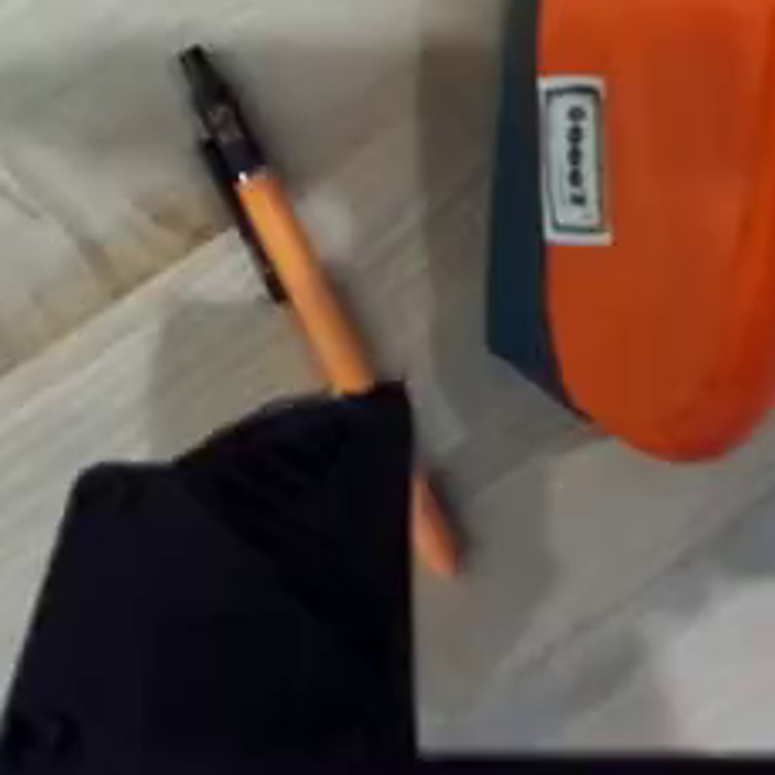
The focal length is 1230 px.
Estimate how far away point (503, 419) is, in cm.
31.8
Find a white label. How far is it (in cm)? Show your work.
Pixel: (574, 96)
Endpoints: (571, 77), (578, 242)
Span in pixels = √((578 - 571)² + (242 - 77)²) = 165 px
Actual span ≈ 3.6 cm
Depth = focal length × actual span / span in pixels = 1230 × 3.6 / 165 = 26.8 cm
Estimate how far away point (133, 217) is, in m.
0.302
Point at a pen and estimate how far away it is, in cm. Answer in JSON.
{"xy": [267, 224], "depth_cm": 29.7}
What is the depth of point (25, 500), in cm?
30.3
